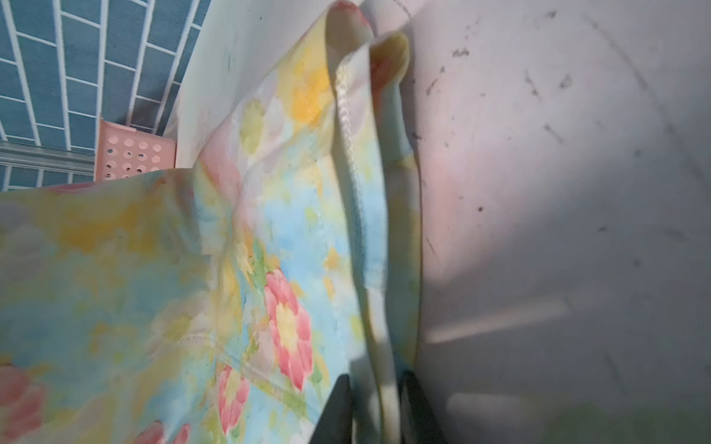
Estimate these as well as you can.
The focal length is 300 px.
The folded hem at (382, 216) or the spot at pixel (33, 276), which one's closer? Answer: The folded hem at (382, 216).
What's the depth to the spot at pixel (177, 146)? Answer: 43.6 cm.
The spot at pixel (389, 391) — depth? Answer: 8.4 cm.
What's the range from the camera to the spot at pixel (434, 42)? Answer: 9.6 cm.
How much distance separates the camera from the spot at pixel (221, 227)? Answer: 20.5 cm.
